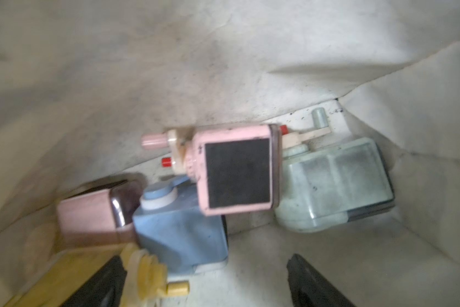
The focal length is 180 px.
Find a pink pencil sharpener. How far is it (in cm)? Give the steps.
Pixel: (230, 159)
Edge pixels: (210, 129), (215, 214)
Span in pixels = √((215 − 210)² + (214 − 129)²) = 85 px
Real span ≈ 5.6 cm
Distance = focal length × real span ÷ span in pixels = 180 × 5.6 ÷ 85 = 11.9 cm
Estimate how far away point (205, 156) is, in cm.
12.3
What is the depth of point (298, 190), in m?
0.158
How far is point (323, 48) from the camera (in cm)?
10.4
